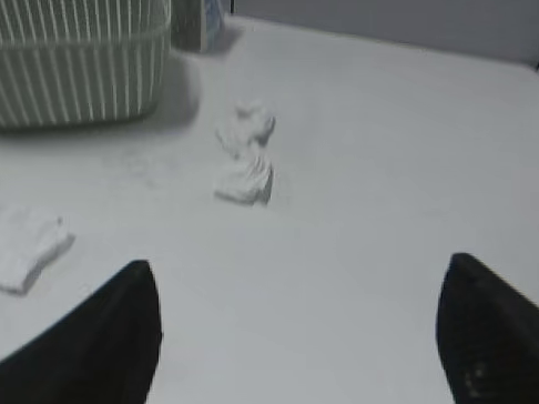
Q1. Is the basket at 63,54 left or right of the gripper, and by how much? Tell me briefly.
A1. Roughly 18.2 cm left.

Q2. Estimate the camera's range to the basket at 63,54. Tell me briefly.
A2. Depth: 43.2 cm.

